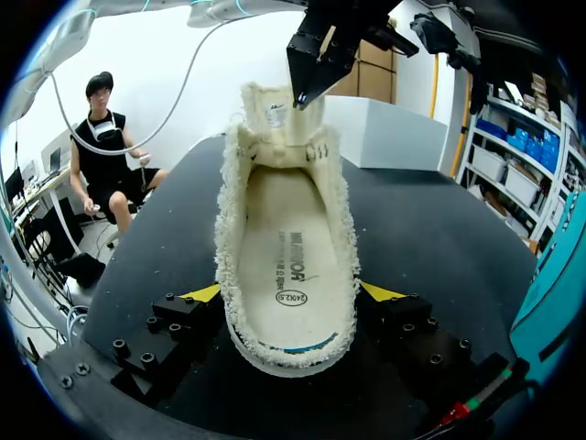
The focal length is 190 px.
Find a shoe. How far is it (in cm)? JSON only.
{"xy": [287, 256], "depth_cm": 12.5}
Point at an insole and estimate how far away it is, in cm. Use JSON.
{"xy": [289, 277], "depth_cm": 11.3}
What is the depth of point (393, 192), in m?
0.28
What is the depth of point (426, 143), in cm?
37.0
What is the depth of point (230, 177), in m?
0.11
